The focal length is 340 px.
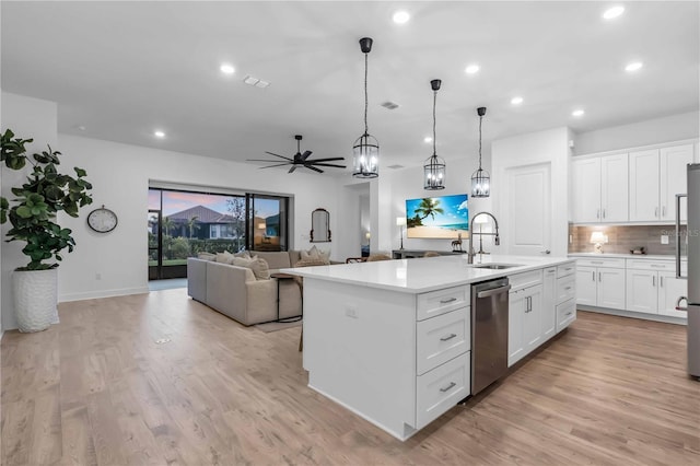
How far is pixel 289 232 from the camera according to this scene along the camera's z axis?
903cm

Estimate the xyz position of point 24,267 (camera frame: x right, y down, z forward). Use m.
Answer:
(-3.87, 0.41, 4.04)

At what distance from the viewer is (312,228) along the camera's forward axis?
9.25 meters

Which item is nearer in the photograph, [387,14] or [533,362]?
[387,14]

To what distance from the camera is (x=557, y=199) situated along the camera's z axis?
205 inches

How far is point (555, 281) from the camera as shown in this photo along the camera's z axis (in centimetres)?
351

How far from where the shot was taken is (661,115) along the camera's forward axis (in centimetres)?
471

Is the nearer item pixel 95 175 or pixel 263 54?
pixel 263 54

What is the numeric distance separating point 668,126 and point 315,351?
5746 millimetres

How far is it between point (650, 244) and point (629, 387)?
3.43 m

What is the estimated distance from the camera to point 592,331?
13.3 feet

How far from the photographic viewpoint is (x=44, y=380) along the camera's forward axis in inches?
105

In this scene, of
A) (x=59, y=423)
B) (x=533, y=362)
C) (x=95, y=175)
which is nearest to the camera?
(x=59, y=423)

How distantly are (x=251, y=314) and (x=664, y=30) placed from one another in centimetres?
483

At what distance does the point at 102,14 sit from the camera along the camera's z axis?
2.54m

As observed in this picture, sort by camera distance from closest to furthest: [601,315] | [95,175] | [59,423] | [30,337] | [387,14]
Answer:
1. [59,423]
2. [387,14]
3. [30,337]
4. [601,315]
5. [95,175]

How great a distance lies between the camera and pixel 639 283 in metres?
4.59

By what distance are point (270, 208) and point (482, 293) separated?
7.25 meters

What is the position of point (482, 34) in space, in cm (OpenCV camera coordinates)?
(109, -162, 277)

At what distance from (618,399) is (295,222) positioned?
744 centimetres

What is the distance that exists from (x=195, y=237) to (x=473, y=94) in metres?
8.42

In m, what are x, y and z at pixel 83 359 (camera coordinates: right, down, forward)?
(-2.44, 1.16, 3.11)

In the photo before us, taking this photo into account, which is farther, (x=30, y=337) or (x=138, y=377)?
(x=30, y=337)
